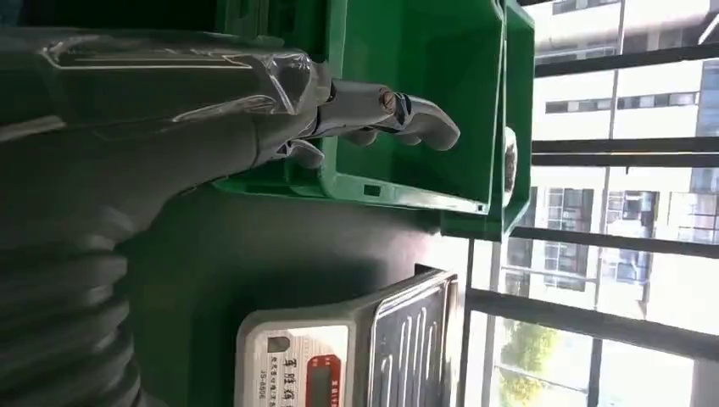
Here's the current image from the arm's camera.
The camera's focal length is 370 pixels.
I need the actual distance from the spot at x=252, y=359 to the spot at x=357, y=348, not the on-screen one. Report lengths in m. Roughly is fine.
0.09

How far does the spot at x=280, y=203 lie from the point of view of this shot in m? Roughly is fine.
0.33

how far away is the spot at x=252, y=359 from the camera in this shot
Report lengths in m. Roughly is fine.
0.27

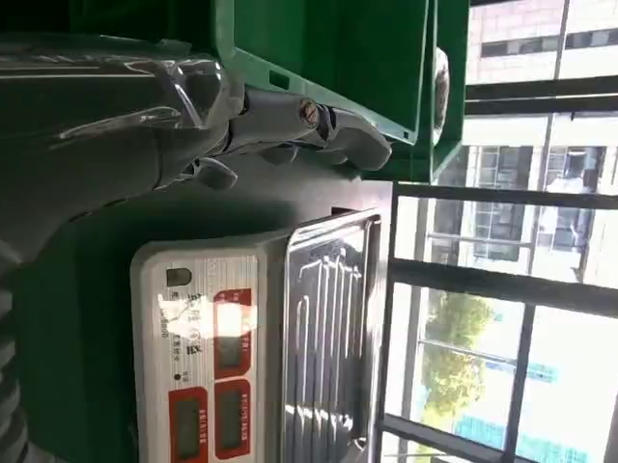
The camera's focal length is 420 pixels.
I need the actual distance from the spot at x=111, y=325 to the spot at x=460, y=42, not the on-screen one. Report lengths in m. Roughly is fine.
0.72

How far does the spot at x=267, y=291 lie from the point of view of this shot in m? Roughly is fine.
0.31

how far away is the spot at x=205, y=318 from the camera in this shot
Report lengths in m. Roughly is fine.
0.29

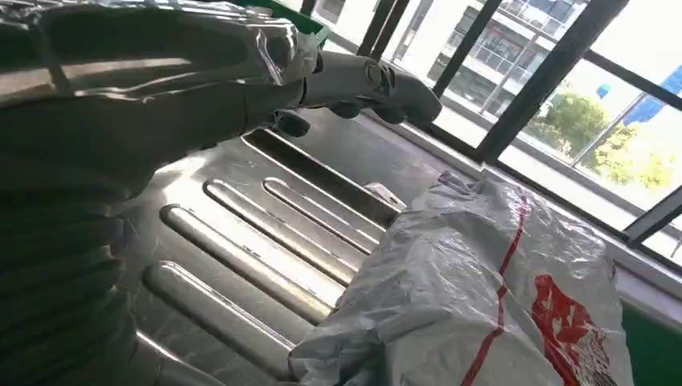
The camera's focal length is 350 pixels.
I need the actual distance from the spot at x=507, y=345 to the spot at x=428, y=369, not the on-screen one. Report lengths in m. Roughly is fine.
0.04

How far does the spot at x=428, y=369 lie from the point of view of this shot in m? Roughly is fine.
0.15

how far away is the spot at x=507, y=345 from the camera in this shot
Report lengths in m. Roughly is fine.
0.16

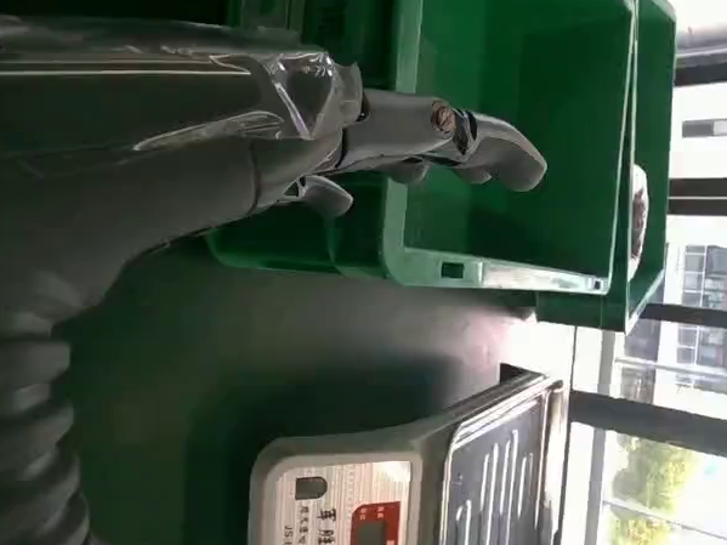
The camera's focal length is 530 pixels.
I need the actual distance from the spot at x=342, y=516 to the spot at x=204, y=285, not the on-screen one. Report lengths in m. Roughly is fine.
0.14

How far does the spot at x=112, y=473 lie from the point of view of this shot in m? Roughly is fine.
0.24

how far away is the spot at x=134, y=481 from the camera in this shot
Report lengths in m. Roughly is fine.
0.25

